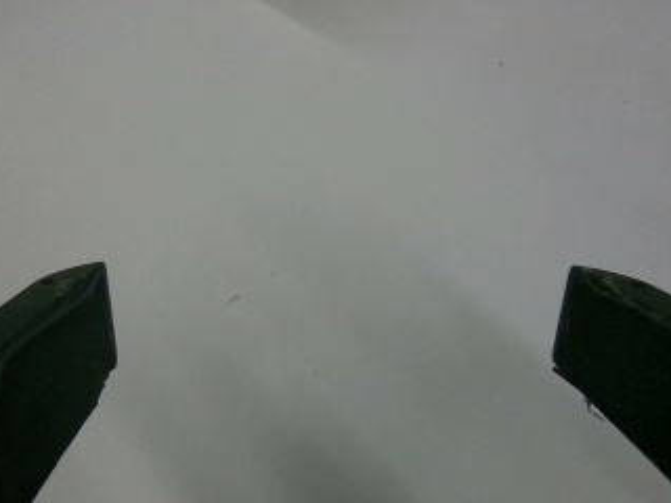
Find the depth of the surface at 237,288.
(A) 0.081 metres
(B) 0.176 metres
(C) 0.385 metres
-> B
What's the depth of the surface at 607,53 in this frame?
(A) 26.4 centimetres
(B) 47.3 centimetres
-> A
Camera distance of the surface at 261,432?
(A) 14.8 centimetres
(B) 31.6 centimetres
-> A
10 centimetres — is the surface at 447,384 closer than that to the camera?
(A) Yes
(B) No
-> B
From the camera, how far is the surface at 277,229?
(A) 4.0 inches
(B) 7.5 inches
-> B
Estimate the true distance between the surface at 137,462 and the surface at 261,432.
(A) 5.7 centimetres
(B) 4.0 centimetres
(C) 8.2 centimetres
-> B
